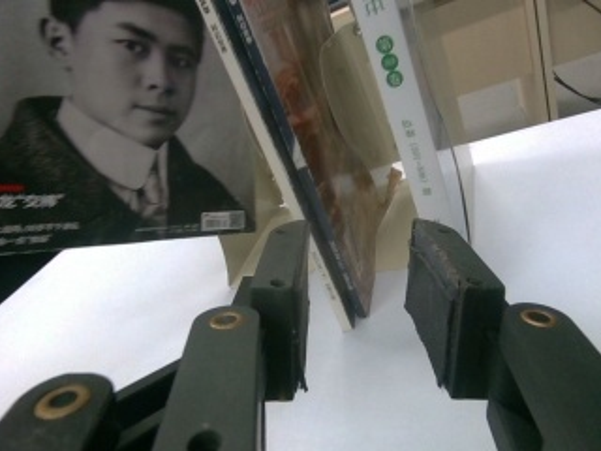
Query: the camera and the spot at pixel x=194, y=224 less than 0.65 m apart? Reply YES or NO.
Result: YES.
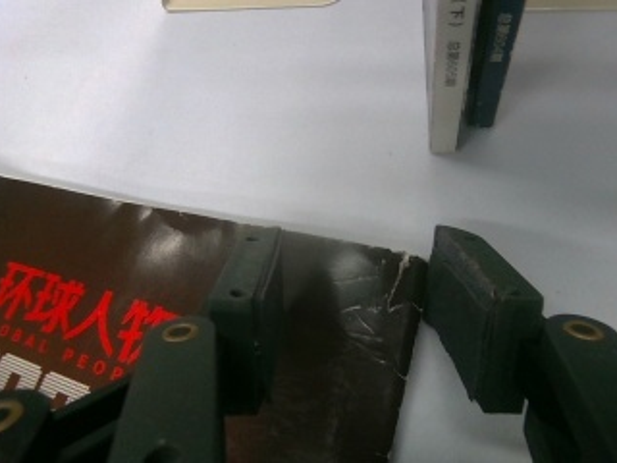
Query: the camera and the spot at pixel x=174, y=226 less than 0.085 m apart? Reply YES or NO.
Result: NO.
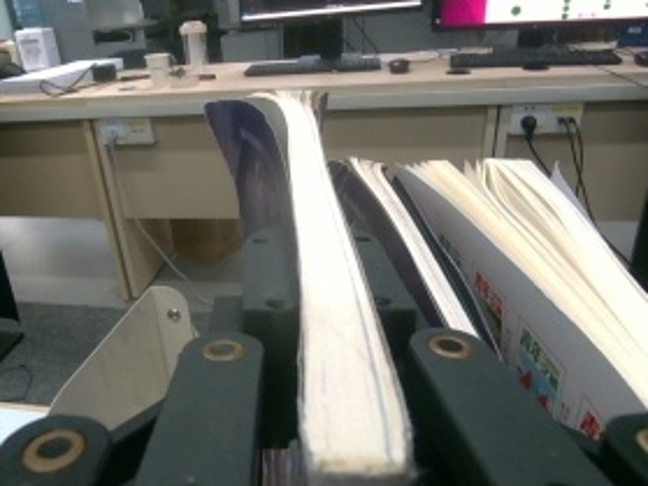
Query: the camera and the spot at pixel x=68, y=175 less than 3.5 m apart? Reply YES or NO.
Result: YES.
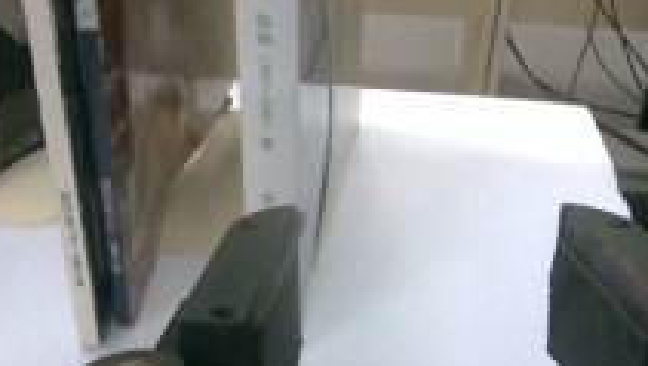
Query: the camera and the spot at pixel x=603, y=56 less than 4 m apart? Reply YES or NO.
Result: YES.
